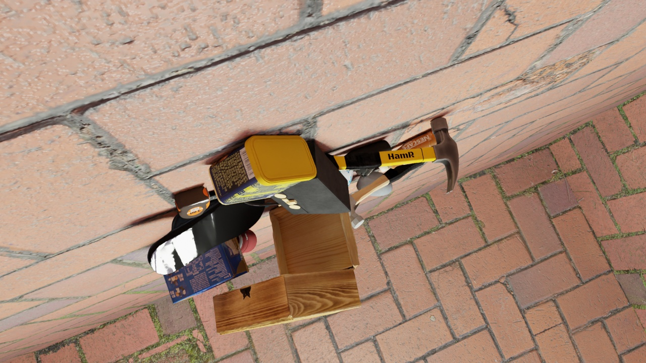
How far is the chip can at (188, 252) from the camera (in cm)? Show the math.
Edge pixels: (153, 264), (238, 239)
True size across the view ≈ 23.6 cm
Apparent size = √((238 - 153)² + (264 - 239)²) = 89 px
Focal length ≈ 460 px
Depth = focal length × true size / apparent size = 460 × 23.6 / 89 = 122.0 cm
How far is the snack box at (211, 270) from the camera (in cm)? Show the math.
Edge pixels: (167, 288), (242, 255)
True size across the view ≈ 19.7 cm
Apparent size = √((242 - 167)² + (288 - 255)²) = 82 px
Depth = focal length × true size / apparent size = 460 × 19.7 / 82 = 110.5 cm
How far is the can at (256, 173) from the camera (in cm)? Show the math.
Edge pixels: (214, 188), (309, 148)
True size across the view ≈ 16.3 cm
Apparent size = √((309 - 214)² + (188 - 148)²) = 103 px
Depth = focal length × true size / apparent size = 460 × 16.3 / 103 = 72.8 cm
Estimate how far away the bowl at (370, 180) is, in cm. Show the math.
Edge pixels: (356, 185), (392, 185)
True size across the view ≈ 10.5 cm
Apparent size = 392 - 356 = 36 px
Depth = focal length × true size / apparent size = 460 × 10.5 / 36 = 134.2 cm
